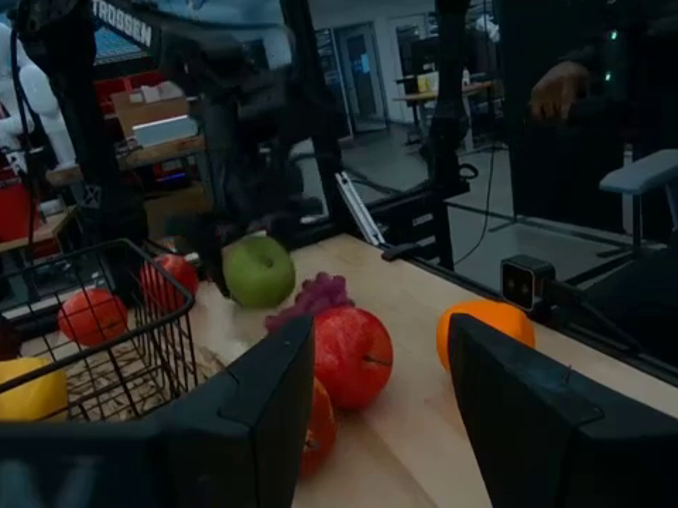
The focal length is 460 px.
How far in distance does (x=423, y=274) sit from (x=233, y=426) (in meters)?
0.565

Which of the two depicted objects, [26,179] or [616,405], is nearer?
[616,405]

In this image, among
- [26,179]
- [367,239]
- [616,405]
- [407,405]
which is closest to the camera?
[616,405]

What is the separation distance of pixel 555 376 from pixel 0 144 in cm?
266.8

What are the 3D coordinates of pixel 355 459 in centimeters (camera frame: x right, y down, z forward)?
(1.2, 15.3, 33.7)

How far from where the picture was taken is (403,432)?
0.355m

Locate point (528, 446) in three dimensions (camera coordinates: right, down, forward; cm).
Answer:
(3.0, 3.0, 7.0)

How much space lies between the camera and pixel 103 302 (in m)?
0.584

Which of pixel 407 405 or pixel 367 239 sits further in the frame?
pixel 367 239

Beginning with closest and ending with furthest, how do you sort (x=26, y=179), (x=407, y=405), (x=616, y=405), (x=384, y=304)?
1. (x=616, y=405)
2. (x=407, y=405)
3. (x=384, y=304)
4. (x=26, y=179)

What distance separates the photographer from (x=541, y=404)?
0.217 ft

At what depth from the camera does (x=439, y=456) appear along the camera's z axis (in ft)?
1.076

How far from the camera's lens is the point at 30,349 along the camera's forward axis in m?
0.667

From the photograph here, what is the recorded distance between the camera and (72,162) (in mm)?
2402

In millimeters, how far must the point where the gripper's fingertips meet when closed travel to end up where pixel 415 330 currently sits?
381

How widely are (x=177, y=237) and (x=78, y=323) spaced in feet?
0.669

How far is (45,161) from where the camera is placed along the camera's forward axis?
2.365 m

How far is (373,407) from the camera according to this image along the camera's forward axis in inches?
15.12

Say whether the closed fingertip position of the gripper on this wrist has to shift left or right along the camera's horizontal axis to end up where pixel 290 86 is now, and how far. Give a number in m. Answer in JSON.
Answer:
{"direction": "left", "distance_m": 0.060}

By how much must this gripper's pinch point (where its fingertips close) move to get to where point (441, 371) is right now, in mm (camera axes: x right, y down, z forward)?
(80, 86, 299)

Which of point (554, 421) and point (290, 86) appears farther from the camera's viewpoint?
point (290, 86)

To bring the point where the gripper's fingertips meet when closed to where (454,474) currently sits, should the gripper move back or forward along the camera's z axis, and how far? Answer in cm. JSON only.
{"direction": "forward", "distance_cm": 20.2}

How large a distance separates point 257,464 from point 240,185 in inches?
17.11

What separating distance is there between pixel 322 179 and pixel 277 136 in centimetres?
35.1

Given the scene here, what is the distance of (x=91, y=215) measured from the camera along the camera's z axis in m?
0.648

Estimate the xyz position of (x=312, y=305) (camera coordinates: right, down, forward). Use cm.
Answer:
(-2.7, 5.4, 48.3)

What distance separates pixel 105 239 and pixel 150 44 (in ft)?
0.937
